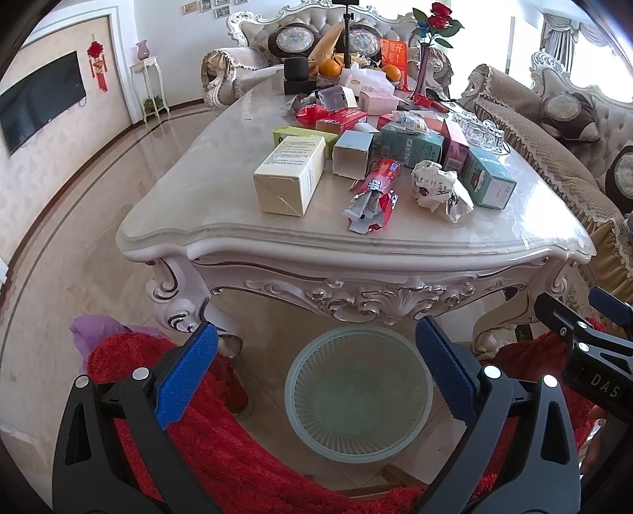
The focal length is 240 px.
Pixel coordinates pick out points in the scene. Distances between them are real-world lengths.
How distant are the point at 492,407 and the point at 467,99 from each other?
1.807 meters

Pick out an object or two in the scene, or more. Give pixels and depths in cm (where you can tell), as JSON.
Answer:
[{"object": "crumpled paper wad", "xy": [437, 190], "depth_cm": 22.6}, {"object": "cream box", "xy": [291, 176], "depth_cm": 21.1}, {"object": "teal box", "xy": [489, 178], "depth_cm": 22.7}, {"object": "pale green mesh bin", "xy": [358, 399]}, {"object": "torn red wrapper", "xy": [374, 196]}, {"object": "marble table", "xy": [190, 222], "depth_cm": 25.3}]

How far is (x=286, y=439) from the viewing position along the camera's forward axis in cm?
50.8

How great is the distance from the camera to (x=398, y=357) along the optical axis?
0.429 meters

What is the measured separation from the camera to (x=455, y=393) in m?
0.066

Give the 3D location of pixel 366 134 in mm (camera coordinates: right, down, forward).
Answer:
(69, -165, 291)

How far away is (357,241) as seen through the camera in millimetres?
230

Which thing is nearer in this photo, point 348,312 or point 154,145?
point 348,312

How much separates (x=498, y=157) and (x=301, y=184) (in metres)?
0.460

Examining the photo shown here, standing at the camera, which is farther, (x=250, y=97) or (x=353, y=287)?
(x=250, y=97)

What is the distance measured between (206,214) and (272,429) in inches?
22.67

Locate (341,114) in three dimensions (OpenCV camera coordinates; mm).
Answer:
(45, -247, 366)

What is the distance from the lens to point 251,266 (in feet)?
1.032

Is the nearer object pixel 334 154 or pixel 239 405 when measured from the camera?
pixel 334 154

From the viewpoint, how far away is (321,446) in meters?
0.310

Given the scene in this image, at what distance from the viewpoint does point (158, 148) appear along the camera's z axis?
1886 millimetres

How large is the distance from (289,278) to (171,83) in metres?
3.604

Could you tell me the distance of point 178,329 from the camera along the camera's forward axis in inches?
15.64
